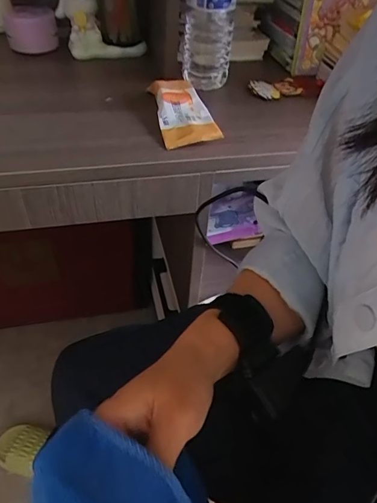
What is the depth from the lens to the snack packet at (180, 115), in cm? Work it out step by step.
Opposite edges: (173, 80), (194, 144)
Real size parallel to the image plane ≈ 9.0 cm
Apparent size = √((194 - 173)² + (144 - 80)²) = 67 px
Focal length ≈ 400 px
Distance from the camera = focal length × real size / apparent size = 400 × 9.0 / 67 = 53.7 cm
